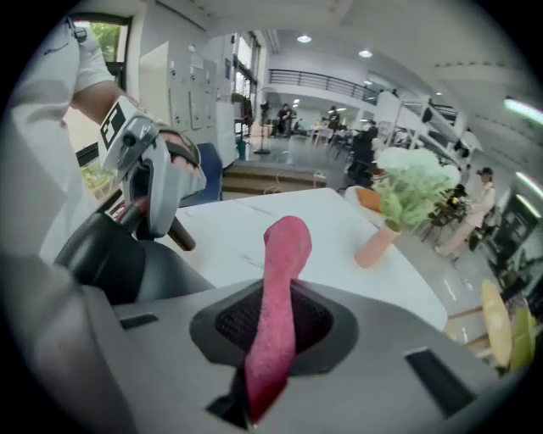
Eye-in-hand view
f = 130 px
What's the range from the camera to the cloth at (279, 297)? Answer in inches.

3.3 inches.

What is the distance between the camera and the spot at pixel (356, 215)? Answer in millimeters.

455 millimeters.

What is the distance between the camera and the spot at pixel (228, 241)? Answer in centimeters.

32.7 centimeters.

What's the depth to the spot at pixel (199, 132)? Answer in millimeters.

1203 millimeters.

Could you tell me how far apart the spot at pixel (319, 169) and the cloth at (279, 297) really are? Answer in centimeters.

271.9 centimeters.

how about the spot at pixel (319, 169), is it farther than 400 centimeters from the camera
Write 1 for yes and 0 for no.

0

